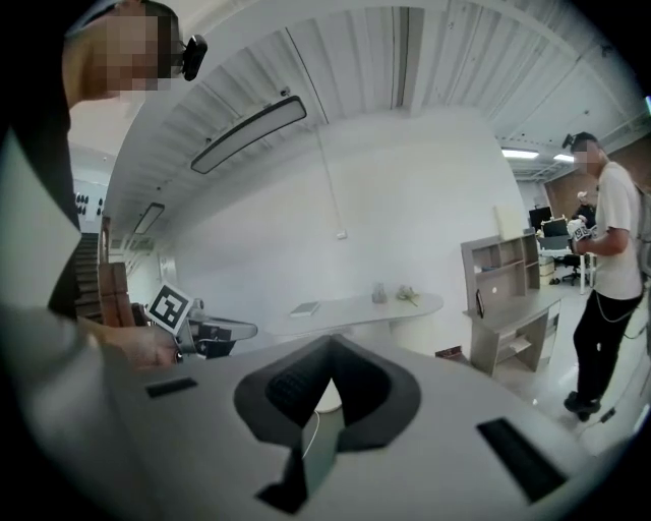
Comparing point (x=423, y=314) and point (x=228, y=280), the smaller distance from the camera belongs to point (x=423, y=314).
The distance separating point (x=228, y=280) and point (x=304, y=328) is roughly 141.0 cm.
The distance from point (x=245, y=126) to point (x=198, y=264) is 196.5 cm.
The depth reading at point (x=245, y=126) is 87.4 cm.
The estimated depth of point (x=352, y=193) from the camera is 132.9 cm.
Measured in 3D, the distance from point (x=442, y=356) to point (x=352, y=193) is 179.8 cm.
